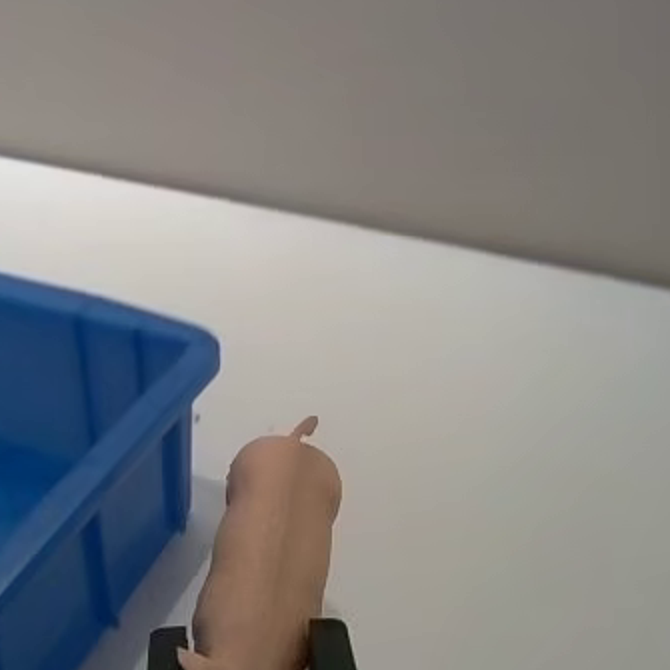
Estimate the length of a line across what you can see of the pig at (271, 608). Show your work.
Real span ≈ 2.6 cm
Endpoints: (199, 597), (315, 616)
Span in pixels = √((315 - 199)² + (616 - 597)²) = 118 px
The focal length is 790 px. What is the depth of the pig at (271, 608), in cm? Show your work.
Depth = focal length × real span / span in pixels = 790 × 2.6 / 118 = 17.4 cm
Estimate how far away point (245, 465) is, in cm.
19.4
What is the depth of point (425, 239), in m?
0.49
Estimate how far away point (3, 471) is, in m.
0.31
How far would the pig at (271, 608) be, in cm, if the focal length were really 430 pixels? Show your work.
Depth = focal length × real span / span in pixels = 430 × 2.6 / 118 = 9.5 cm
